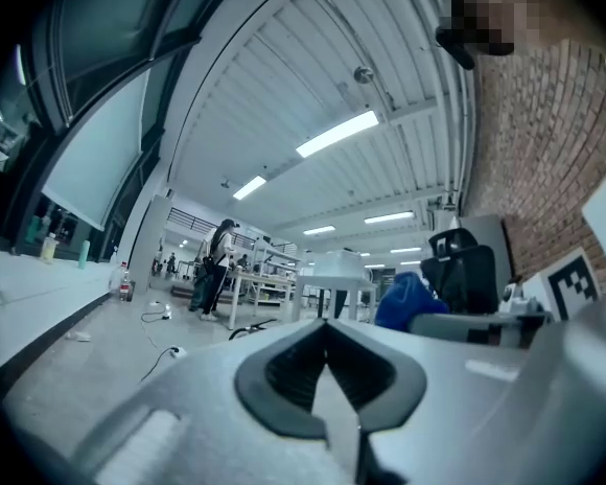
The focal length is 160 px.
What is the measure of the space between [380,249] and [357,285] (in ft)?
14.545

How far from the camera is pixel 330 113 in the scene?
5.611ft

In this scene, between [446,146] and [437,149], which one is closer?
[446,146]

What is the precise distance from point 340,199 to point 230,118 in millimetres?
2703

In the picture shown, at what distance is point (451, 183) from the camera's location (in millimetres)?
1958

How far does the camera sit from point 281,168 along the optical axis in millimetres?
2828

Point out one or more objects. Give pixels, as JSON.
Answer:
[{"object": "blue cloth", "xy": [406, 298]}]

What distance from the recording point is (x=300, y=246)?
17.126 ft

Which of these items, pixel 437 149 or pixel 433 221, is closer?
pixel 437 149

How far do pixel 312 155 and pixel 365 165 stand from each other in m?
0.953

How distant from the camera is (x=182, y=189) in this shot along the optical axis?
3.642m

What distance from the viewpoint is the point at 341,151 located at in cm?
228.9

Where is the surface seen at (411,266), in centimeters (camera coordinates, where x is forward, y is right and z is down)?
(448.4, 354.8, 78.7)

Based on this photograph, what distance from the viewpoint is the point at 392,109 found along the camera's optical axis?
1.442 meters

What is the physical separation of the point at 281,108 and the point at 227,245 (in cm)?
198.2

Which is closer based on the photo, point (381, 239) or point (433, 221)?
point (433, 221)

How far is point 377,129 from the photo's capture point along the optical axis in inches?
63.47

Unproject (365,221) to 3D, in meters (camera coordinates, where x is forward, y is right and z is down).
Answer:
(3.702, 1.535, -0.537)
